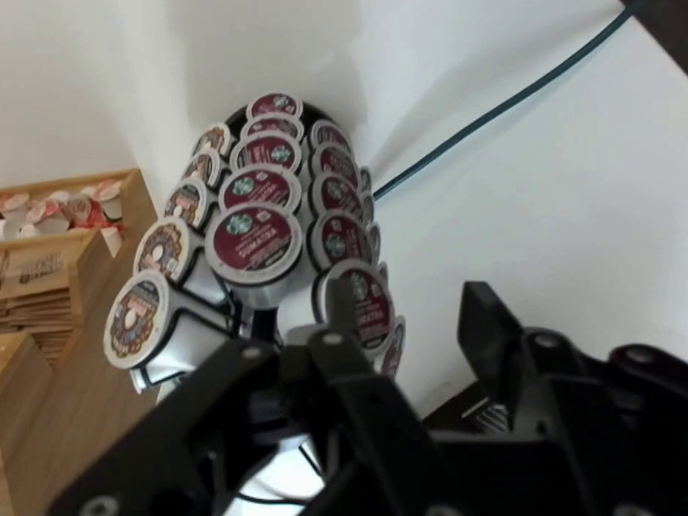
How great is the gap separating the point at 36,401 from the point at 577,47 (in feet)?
1.750

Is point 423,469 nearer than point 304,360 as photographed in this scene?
Yes

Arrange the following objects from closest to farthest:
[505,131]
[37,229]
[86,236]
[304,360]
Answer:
[304,360]
[86,236]
[37,229]
[505,131]

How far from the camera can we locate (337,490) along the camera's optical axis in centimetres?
8.4

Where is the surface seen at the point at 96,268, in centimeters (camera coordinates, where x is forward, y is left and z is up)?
(42.6, 20.2, -0.9)

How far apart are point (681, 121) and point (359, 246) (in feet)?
1.402

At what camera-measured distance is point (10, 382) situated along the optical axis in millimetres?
300

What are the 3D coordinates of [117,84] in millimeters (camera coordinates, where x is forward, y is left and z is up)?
(510, 220, 169)

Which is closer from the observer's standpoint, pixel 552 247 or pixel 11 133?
pixel 11 133

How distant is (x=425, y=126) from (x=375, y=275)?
0.312 meters

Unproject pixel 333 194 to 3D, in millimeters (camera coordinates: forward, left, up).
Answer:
(345, 7, 41)

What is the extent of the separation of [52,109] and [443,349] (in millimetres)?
537

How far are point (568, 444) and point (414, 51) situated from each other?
0.477 metres

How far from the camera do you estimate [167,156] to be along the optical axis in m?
0.549

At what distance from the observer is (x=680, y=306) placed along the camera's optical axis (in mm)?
690

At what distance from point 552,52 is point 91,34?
0.430 meters

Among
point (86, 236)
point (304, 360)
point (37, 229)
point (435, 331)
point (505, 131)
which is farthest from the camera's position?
point (435, 331)

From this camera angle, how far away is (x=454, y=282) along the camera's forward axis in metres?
0.655

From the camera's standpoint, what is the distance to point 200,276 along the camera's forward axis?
0.916 feet

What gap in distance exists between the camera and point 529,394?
0.394 feet

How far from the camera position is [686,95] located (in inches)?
21.57

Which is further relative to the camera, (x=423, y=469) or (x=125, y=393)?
(x=125, y=393)

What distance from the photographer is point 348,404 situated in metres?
0.095
